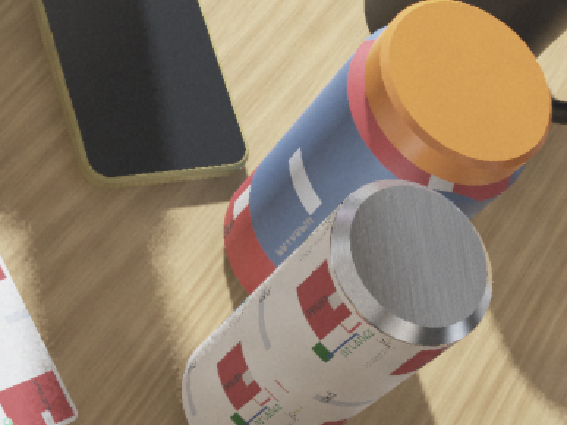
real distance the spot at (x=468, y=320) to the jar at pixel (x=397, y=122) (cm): 6.7
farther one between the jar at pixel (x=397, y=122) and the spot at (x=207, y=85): spot at (x=207, y=85)
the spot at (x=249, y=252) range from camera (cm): 54.1
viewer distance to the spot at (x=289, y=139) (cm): 51.4
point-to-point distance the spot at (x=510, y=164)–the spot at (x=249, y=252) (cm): 11.9
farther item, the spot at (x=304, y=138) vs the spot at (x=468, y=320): spot at (x=304, y=138)
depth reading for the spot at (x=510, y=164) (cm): 46.1
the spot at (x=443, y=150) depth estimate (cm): 45.2
